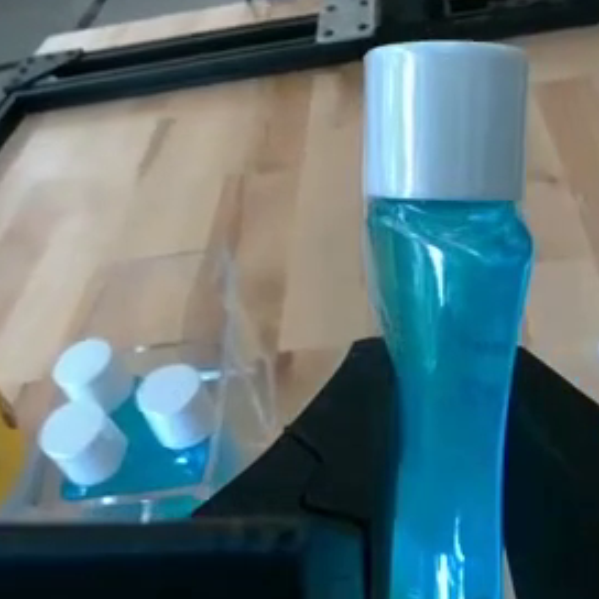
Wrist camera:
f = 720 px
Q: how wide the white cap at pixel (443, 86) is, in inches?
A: Around 0.8 inches across.
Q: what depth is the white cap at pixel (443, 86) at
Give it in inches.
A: Depth: 3.4 inches.
